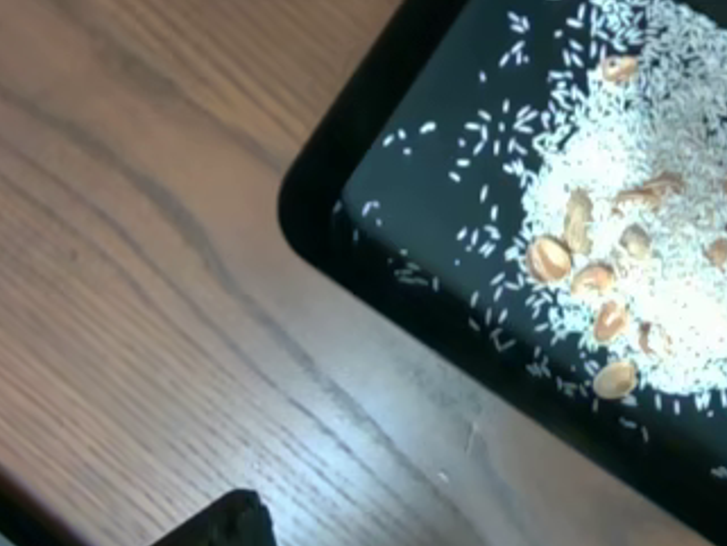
Along the viewing direction, how far away is the surface at (x=546, y=266)? Round it. Reply in plain English. Answer: I'd say 30 centimetres.
Quick check: how far is the surface at (x=338, y=200) from the surface at (x=365, y=3)? Round it. Reply in plain English. Answer: Estimated: 9 centimetres.
For this image, determine the depth of the surface at (x=107, y=270). Round it. Reply in plain English. Answer: Around 36 centimetres.
The surface at (x=402, y=313) — depth? Round it. Reply in plain English. Answer: I'd estimate 31 centimetres.
Give the depth of the surface at (x=365, y=3) relative to the camera. Round it. Reply in plain English. Answer: Approximately 33 centimetres.
What's the depth of the surface at (x=546, y=263) in this frame? Round it. Reply in plain English. Answer: 30 centimetres.
